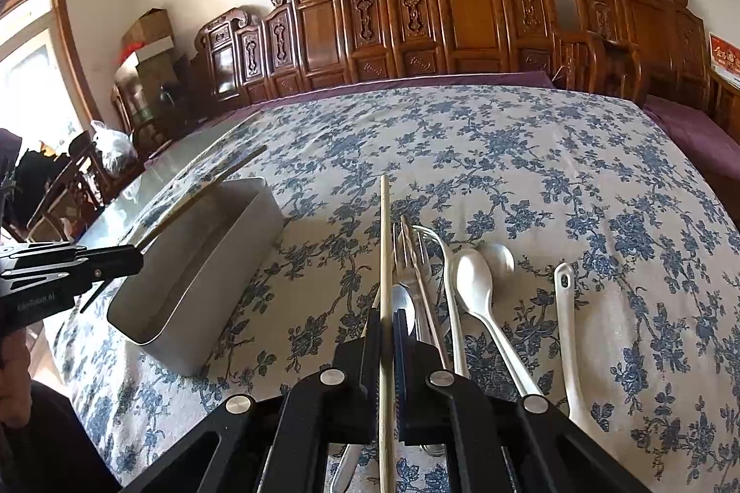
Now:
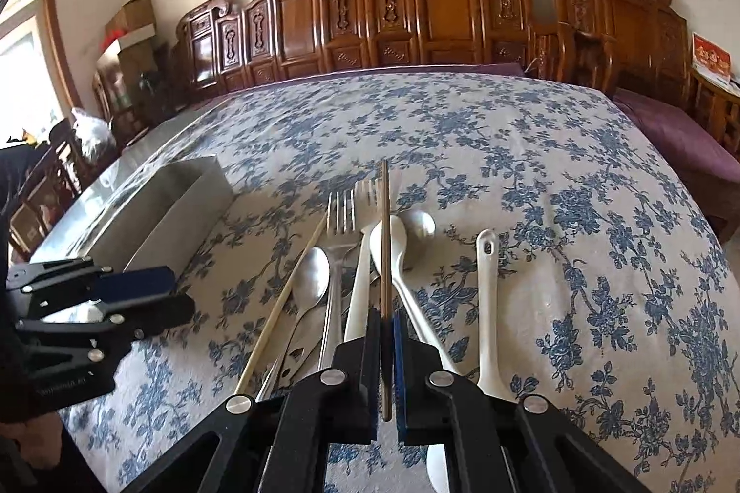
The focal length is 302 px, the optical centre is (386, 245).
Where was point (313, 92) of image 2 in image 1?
[349, 106]
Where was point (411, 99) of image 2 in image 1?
[455, 115]
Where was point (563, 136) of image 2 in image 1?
[609, 155]
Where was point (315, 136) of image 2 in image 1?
[363, 155]
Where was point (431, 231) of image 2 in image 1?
[511, 265]
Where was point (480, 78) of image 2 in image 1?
[518, 91]
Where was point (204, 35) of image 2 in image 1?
[224, 47]
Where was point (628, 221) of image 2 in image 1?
[677, 244]
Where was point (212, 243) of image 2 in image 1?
[267, 274]
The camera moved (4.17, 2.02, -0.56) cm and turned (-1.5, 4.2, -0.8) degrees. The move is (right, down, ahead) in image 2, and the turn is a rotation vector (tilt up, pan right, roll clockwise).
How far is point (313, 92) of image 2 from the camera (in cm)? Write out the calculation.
In image 1: (349, 106)
Lens distortion: too large to triangulate
Depth ~ 57.8 cm
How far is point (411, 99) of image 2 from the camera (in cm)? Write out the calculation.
In image 1: (455, 115)
Lens distortion: too large to triangulate
Depth ~ 45.7 cm
